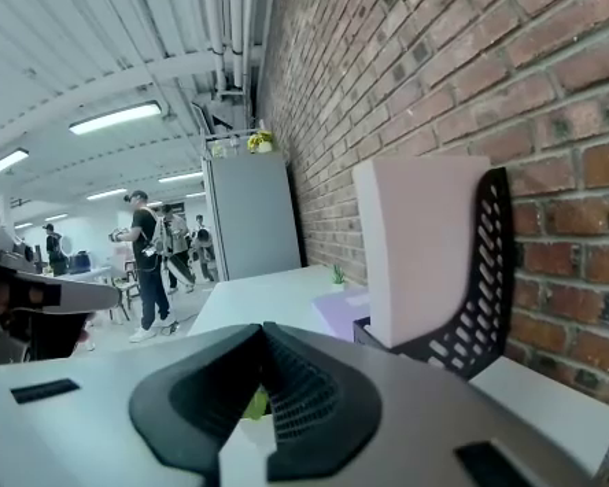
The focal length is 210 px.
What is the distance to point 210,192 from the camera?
1204 millimetres

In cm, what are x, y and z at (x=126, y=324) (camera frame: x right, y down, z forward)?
(-232.5, 117.3, 210.2)

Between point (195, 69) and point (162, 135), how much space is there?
1.96 m

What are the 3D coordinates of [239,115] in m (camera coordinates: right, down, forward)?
(-0.878, -1.810, 2.499)

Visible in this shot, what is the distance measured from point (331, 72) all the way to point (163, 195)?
3843mm

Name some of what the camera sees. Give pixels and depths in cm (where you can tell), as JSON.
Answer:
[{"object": "red brick wall", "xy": [445, 41]}, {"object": "flat lilac folder", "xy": [333, 313], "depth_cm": 51.2}, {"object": "long white table", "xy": [266, 286], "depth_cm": 95.2}, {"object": "pale pink board", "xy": [417, 247], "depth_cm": 22.4}, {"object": "black mesh holder", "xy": [488, 288]}]

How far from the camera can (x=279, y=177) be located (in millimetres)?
1314

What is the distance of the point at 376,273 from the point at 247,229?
1142 millimetres

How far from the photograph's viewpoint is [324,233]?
1.10 meters

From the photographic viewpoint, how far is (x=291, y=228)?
1.36m

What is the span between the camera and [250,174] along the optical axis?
125.8 centimetres

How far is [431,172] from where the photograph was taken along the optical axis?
22.6 centimetres

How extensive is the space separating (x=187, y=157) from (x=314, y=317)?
157.98 inches

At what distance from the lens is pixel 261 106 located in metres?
2.09

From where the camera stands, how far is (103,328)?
1894 mm

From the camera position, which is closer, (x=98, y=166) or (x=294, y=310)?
(x=294, y=310)

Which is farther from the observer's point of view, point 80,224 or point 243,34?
point 80,224
